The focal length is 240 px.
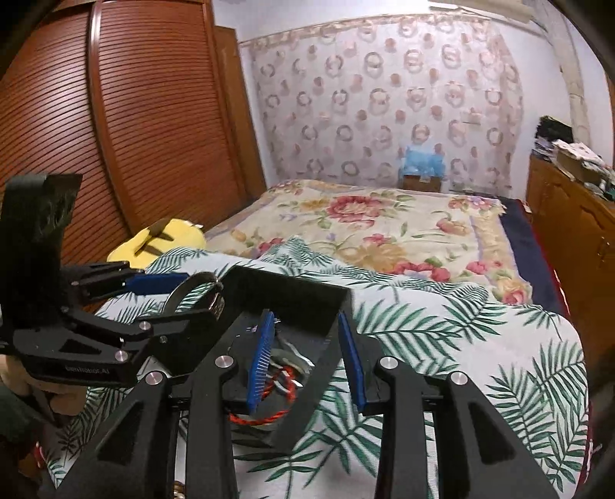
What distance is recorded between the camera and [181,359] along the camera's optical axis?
0.596 ft

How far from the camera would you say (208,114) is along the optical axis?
0.981 metres

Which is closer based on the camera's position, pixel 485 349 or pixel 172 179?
pixel 485 349

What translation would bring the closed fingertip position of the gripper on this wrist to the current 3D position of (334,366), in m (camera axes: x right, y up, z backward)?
(0.021, -0.047, -0.042)

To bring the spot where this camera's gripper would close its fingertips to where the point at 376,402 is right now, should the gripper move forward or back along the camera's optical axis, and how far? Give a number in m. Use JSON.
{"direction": "back", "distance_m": 0.065}

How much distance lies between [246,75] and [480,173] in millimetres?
2228

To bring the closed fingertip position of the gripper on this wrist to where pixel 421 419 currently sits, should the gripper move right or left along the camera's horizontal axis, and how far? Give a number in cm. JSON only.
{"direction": "right", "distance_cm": 3.2}

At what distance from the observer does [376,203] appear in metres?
1.099

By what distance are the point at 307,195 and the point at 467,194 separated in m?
1.348

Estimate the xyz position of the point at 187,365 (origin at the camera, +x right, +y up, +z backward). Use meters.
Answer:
(-0.113, -0.101, -0.189)

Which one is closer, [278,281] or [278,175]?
[278,281]

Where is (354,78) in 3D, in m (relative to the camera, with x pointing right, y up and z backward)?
(0.385, 1.429, -1.446)

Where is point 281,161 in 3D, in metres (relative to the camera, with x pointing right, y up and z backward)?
(-0.236, 0.949, -2.155)

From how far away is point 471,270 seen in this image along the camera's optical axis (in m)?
0.608

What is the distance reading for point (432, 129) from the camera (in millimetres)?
1448

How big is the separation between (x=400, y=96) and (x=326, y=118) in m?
0.648

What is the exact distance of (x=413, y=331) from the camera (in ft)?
0.643

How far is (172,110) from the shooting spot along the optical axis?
0.789 m

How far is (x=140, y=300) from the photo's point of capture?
31.1 centimetres

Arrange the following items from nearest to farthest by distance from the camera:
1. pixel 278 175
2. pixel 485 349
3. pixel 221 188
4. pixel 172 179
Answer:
pixel 485 349 → pixel 172 179 → pixel 221 188 → pixel 278 175

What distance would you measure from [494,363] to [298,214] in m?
1.038

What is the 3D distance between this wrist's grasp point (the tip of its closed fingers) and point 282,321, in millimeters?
110

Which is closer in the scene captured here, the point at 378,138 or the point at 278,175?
the point at 378,138

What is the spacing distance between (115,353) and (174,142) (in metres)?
1.087

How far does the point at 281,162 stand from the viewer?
217.1 centimetres

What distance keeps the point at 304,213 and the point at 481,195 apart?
59.15 inches

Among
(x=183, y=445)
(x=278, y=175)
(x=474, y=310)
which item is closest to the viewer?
(x=183, y=445)
